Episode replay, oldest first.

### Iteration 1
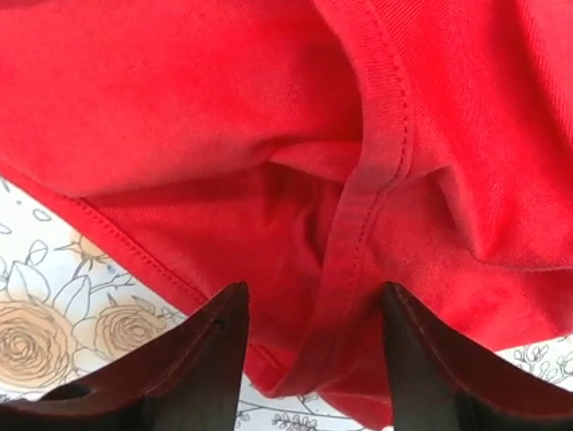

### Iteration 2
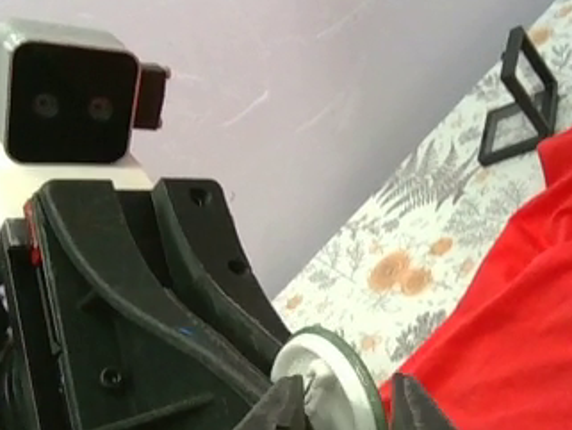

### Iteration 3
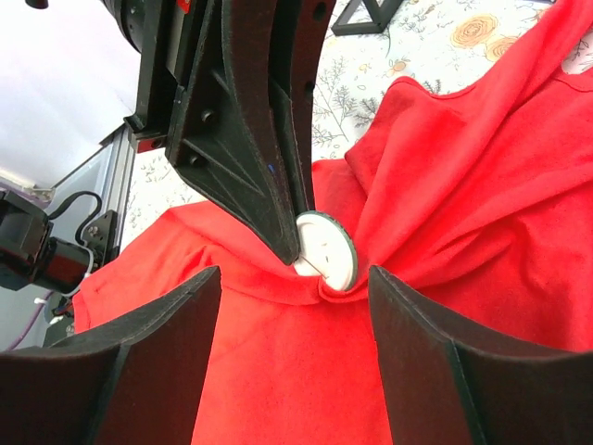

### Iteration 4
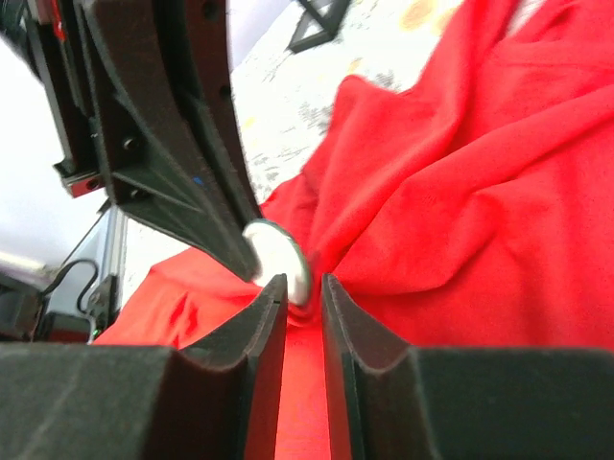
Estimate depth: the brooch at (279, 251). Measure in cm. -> 15.2
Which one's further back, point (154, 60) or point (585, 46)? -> point (585, 46)
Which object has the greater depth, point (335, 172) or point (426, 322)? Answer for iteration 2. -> point (335, 172)
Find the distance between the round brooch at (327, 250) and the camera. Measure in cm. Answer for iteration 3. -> 16.8
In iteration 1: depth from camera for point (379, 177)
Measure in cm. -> 13.4
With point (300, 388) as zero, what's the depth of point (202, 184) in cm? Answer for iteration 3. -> -5.3
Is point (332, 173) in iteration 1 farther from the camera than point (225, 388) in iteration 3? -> no
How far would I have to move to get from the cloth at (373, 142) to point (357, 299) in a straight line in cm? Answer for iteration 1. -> 5.1
